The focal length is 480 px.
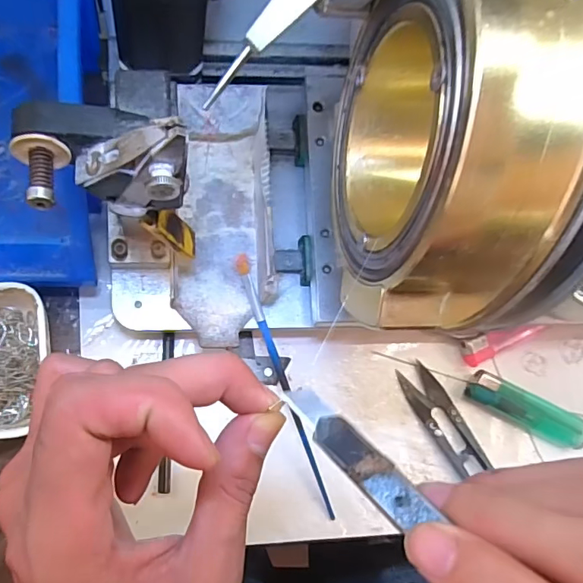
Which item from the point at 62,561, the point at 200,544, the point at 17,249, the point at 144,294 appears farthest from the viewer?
the point at 144,294

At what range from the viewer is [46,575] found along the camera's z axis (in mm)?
99

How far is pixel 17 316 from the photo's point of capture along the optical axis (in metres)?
0.26

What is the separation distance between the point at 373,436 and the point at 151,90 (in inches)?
8.87

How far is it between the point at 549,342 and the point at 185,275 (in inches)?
9.44

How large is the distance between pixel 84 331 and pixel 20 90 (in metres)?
0.15

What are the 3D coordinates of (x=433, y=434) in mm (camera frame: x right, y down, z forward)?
(85, 91, 306)

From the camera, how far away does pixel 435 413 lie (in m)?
0.31

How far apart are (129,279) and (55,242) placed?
44 mm

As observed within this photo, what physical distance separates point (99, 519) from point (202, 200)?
8.21 inches

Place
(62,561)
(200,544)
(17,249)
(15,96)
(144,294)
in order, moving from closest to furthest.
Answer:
(62,561) < (200,544) < (17,249) < (144,294) < (15,96)

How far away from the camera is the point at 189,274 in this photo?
0.27m

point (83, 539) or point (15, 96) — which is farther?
point (15, 96)

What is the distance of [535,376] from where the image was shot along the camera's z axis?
33.6cm

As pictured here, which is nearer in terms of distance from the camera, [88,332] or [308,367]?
[88,332]

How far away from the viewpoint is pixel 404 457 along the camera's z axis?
301 mm

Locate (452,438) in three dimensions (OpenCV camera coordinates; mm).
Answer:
(98, 95, 312)

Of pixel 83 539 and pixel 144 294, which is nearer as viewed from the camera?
pixel 83 539

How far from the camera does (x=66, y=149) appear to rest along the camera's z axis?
0.17 metres

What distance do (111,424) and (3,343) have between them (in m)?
0.18

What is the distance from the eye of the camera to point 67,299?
273 millimetres

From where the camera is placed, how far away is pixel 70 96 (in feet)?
0.74

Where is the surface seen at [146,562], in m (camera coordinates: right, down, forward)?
(-0.042, 0.080, 0.125)
